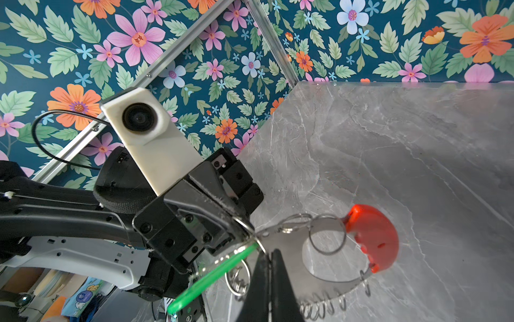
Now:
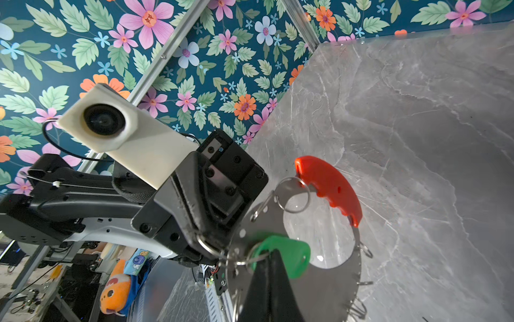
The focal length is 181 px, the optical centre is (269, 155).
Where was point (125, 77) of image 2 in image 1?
[103, 90]
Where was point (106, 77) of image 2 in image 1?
[82, 87]
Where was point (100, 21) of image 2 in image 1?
[86, 34]
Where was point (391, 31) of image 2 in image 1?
[358, 78]
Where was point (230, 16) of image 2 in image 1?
[219, 48]
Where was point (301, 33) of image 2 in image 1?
[282, 70]
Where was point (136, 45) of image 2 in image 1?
[121, 61]
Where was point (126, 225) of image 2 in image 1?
[84, 248]
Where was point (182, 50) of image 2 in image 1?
[169, 72]
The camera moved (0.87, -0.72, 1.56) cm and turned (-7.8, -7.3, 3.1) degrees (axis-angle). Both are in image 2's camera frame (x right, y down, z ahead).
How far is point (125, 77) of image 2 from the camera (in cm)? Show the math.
Same point in image 1: (103, 90)
Lens distortion: small
With the camera's turn undone = (103, 90) rotated by (7.8, 7.3, -3.1) degrees = (130, 77)
Shift in x = 130 - 125 = 5 px, too small to triangulate
Depth: about 54.7 cm
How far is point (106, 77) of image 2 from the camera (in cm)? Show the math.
Same point in image 1: (82, 87)
Lens distortion: small
With the camera's turn undone = (82, 87) rotated by (7.8, 7.3, -3.1) degrees = (112, 76)
Shift in x = 112 - 106 = 6 px, too small to triangulate
Depth: about 52.8 cm
